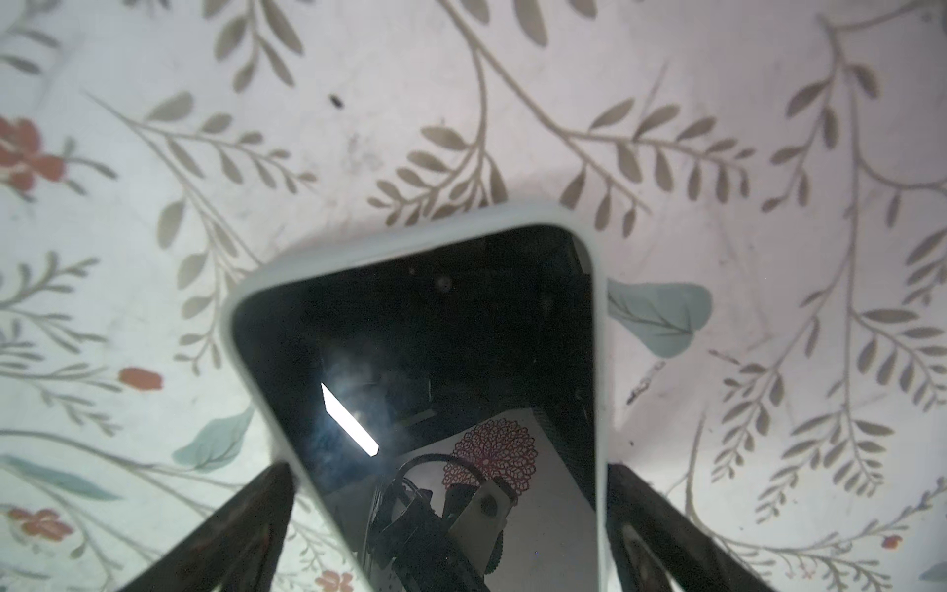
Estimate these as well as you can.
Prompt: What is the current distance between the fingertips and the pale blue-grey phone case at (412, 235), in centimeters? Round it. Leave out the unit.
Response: 7

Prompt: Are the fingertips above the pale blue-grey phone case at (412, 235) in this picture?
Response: No

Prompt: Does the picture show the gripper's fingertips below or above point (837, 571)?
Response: Above

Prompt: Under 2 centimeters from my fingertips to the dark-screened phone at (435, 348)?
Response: No

